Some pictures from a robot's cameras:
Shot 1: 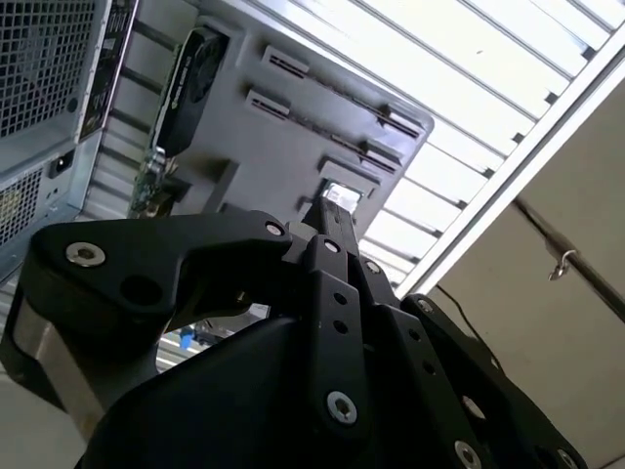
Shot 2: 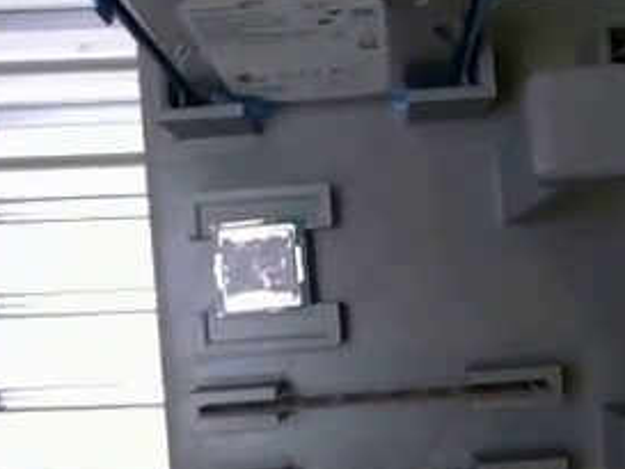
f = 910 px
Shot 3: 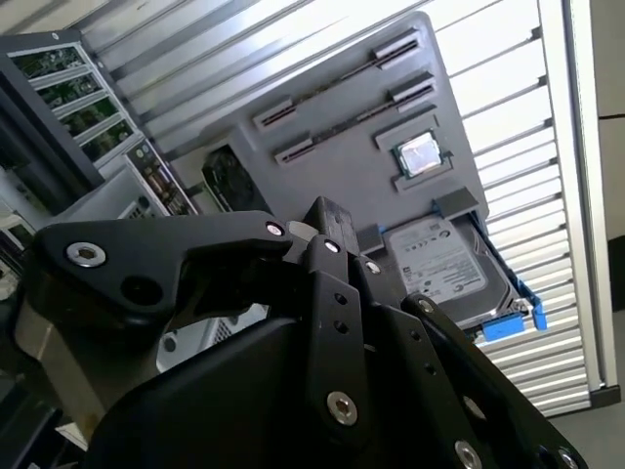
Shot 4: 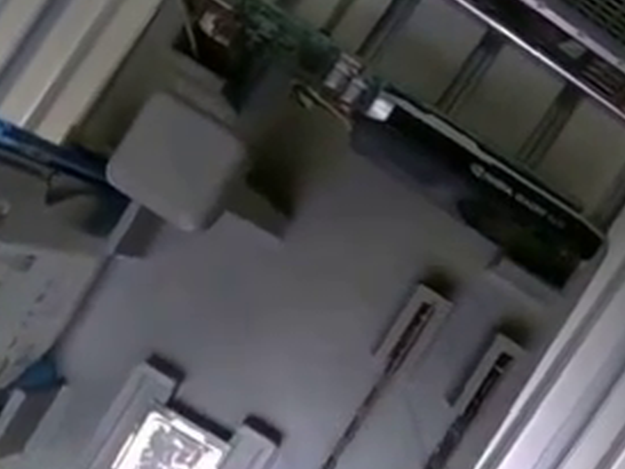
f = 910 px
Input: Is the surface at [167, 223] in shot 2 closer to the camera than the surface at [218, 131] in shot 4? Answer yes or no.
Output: no
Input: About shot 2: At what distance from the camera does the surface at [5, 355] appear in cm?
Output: 38.6cm
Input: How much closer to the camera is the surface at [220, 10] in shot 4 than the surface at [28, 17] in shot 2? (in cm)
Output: 8.6cm
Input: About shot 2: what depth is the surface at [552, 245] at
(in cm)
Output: 36.1cm
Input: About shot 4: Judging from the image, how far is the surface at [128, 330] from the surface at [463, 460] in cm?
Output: 14.6cm
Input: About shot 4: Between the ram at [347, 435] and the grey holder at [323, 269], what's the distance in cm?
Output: 6.8cm
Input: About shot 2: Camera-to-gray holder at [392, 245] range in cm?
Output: 36.6cm
